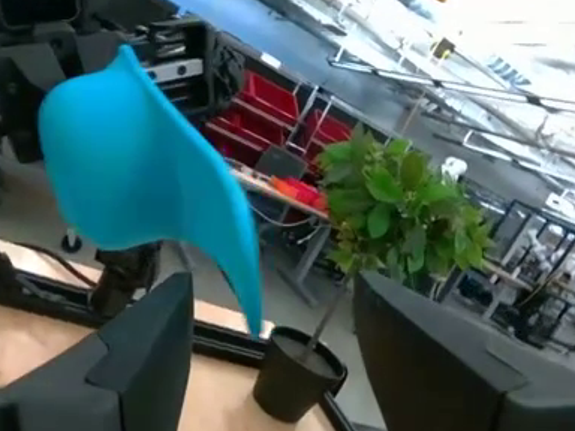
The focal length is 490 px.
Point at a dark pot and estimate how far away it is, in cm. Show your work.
Pixel: (294, 377)
Edges: (260, 366), (335, 391)
Size in pixels = √((335 - 260)² + (391 - 366)²) = 79 px
Actual size ≈ 10.6 cm
Distance = focal length · actual size / size in pixels = 490 · 10.6 / 79 = 65.7 cm
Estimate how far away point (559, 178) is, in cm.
476.9
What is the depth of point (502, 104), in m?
4.87
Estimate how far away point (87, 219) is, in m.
0.15
